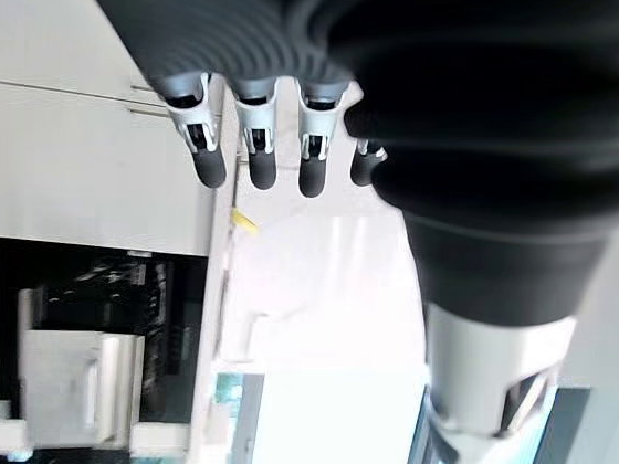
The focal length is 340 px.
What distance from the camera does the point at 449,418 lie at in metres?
0.078

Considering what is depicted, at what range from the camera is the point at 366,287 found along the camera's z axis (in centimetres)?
149.9

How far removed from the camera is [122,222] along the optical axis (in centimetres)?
87.9

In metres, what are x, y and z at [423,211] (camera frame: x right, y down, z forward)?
(0.021, -0.004, 0.063)

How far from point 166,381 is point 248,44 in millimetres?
1069

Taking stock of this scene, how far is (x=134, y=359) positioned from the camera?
71.6cm

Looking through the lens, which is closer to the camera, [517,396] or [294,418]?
[517,396]

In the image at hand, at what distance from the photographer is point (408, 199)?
0.214 feet

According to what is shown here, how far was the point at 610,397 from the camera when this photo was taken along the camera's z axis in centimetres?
149.9

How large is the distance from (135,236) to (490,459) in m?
0.952

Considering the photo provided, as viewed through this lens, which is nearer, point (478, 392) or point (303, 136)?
point (478, 392)

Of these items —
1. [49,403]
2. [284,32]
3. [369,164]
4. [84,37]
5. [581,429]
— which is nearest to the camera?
[284,32]

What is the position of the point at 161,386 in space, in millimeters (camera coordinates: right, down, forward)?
(-422, 438, 951)

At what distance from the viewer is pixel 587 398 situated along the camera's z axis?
158.6 centimetres

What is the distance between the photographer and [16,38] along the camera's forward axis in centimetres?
78.8

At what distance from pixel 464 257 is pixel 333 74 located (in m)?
0.049

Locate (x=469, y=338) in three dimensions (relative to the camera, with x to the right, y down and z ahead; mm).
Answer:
(33, 22, 70)

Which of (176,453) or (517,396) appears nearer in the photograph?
(517,396)

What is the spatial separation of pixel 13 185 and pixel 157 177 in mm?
321

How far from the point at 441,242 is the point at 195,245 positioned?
0.921 meters

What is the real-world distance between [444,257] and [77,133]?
3.256ft

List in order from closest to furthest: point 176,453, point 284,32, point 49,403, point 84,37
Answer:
1. point 284,32
2. point 49,403
3. point 84,37
4. point 176,453

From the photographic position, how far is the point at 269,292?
4.687 ft
